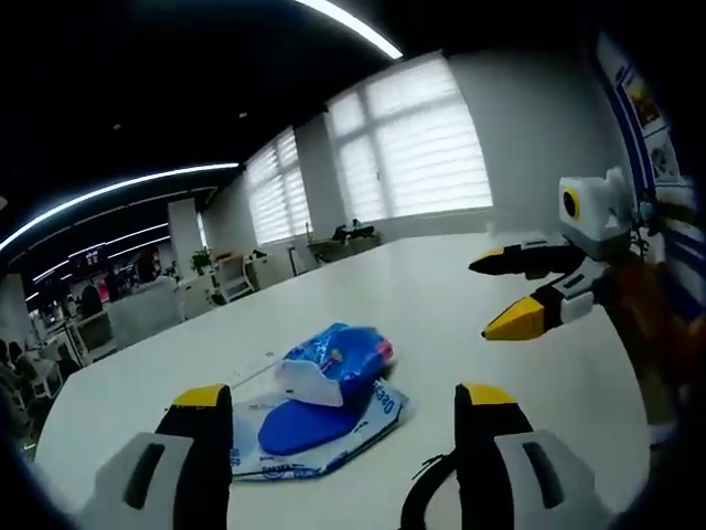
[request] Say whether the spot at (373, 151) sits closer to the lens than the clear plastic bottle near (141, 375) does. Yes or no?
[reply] I can't see the clear plastic bottle here.
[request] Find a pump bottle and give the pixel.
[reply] The camera can't see the pump bottle from here.
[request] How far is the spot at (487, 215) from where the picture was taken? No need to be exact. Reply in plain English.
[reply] I'd say 1.74 meters.
